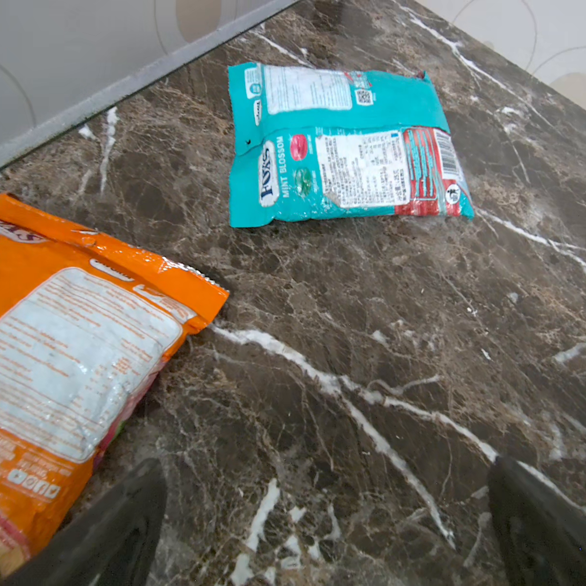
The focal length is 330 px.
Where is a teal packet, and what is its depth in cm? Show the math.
Location: (344, 153)
Opposite edges: (235, 145), (449, 136)
Size in the image = sqrt((449 - 235)**2 + (145 - 136)**2) = 214 px
True size ~ 15.0 cm
Depth = focal length * true size / size in the image = 330 * 15.0 / 214 = 23.1 cm
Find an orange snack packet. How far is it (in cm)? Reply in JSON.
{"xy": [14, 355], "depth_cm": 12.4}
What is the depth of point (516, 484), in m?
0.083
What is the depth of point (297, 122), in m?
0.216
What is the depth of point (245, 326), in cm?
18.0
